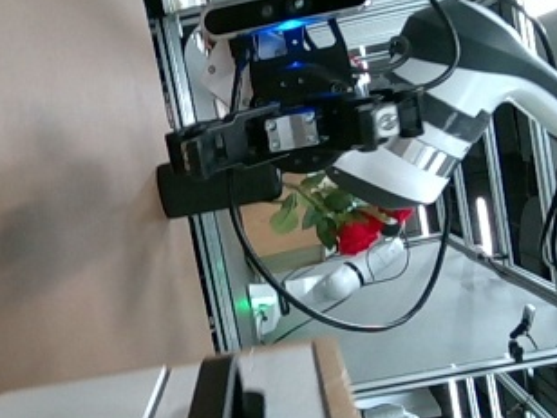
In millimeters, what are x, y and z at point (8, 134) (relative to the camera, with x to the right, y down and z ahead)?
(-211, -58, 531)

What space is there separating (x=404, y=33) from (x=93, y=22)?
49.3cm

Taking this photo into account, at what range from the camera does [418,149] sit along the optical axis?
0.550m

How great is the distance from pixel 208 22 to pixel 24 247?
218 mm

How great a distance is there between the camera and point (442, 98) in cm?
54.5

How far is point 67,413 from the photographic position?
0.333 m

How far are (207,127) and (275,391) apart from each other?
176 millimetres

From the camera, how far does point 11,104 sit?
0.553m

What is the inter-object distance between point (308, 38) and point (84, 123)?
0.377 m

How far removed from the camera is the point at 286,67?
47.0 cm

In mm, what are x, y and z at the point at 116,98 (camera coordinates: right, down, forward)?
(-230, -156, 981)

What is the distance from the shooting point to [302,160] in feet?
1.542

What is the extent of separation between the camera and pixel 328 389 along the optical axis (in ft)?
0.998

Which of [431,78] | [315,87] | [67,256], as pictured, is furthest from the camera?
[67,256]

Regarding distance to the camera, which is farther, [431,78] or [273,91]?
[431,78]

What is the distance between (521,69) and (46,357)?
0.423 m

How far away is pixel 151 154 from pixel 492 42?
73.5 cm

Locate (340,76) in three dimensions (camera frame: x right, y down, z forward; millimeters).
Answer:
(40, -87, 470)

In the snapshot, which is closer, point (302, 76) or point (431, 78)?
point (302, 76)

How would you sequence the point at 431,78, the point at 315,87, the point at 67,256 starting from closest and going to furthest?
the point at 315,87
the point at 431,78
the point at 67,256

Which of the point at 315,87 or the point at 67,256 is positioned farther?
the point at 67,256

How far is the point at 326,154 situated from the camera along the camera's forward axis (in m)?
0.460

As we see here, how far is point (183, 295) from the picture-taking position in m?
1.240
